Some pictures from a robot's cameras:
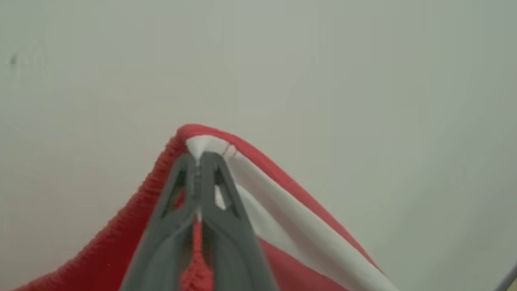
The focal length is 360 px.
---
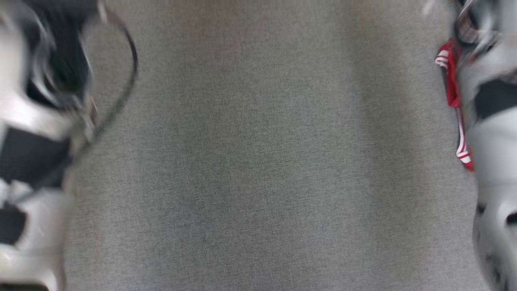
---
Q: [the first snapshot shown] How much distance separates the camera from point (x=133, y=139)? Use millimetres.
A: About 347 mm.
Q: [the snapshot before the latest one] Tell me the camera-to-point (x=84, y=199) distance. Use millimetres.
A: About 326 mm.
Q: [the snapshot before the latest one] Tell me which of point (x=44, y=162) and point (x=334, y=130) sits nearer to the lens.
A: Point (x=44, y=162).
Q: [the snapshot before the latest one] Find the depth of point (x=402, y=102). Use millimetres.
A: About 485 mm.
